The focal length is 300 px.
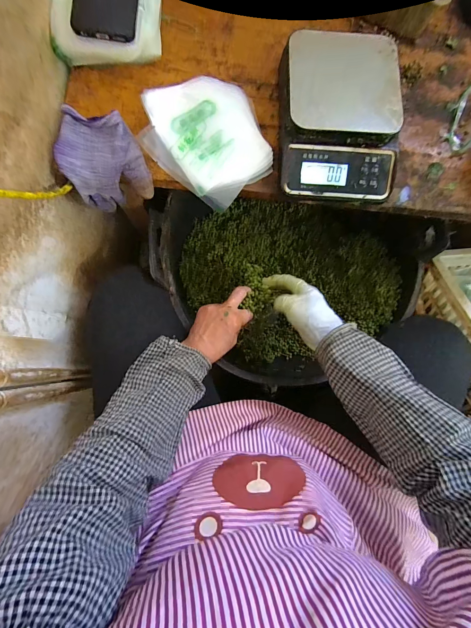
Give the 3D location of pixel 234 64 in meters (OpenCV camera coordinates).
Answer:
(-0.002, -0.366, 0.437)

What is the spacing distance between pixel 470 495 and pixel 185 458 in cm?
28.9

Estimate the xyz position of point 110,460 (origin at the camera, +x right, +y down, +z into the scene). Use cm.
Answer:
(-12.0, 14.0, 28.5)

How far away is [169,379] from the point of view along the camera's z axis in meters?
0.366

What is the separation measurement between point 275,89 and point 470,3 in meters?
0.345

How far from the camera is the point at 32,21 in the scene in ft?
1.165

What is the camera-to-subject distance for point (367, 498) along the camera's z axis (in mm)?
357

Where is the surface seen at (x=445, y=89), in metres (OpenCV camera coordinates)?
(0.317, -0.339, 0.450)

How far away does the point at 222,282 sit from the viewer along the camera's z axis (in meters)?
0.569

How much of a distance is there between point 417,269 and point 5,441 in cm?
65.5

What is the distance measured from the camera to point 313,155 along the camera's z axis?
0.387 meters

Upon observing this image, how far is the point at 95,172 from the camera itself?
39.3 centimetres

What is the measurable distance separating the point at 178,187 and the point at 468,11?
1.763ft

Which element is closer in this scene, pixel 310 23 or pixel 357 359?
pixel 357 359

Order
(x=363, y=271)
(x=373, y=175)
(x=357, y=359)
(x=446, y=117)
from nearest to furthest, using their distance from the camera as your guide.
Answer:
1. (x=357, y=359)
2. (x=373, y=175)
3. (x=446, y=117)
4. (x=363, y=271)

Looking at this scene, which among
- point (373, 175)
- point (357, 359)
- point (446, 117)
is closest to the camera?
point (357, 359)

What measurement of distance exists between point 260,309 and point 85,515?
0.322 metres

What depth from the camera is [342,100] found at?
1.227 ft

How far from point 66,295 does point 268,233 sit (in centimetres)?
41.3

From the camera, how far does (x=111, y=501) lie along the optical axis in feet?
0.887

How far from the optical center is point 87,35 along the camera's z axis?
1.236 feet

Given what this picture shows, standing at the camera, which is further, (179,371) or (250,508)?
(179,371)

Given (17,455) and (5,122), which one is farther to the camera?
(17,455)
